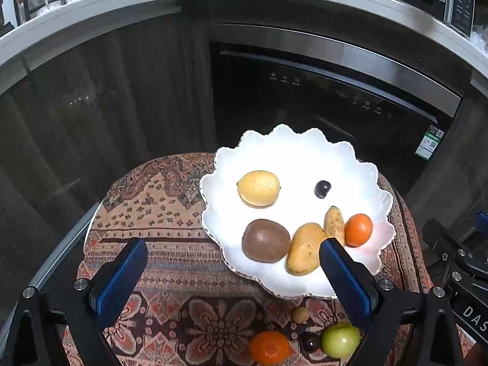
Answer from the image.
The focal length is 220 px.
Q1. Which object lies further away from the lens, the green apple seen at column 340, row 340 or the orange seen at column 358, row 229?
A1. The orange sits farther back.

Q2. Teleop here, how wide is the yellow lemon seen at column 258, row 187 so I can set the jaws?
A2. 6.3 cm, roughly.

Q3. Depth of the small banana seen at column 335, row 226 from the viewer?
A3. Looks like 27.7 cm.

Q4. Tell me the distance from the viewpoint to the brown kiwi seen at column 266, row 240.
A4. It's roughly 25.1 cm from the lens.

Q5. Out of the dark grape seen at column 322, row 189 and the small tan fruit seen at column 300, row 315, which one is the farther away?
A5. The dark grape is the farther one.

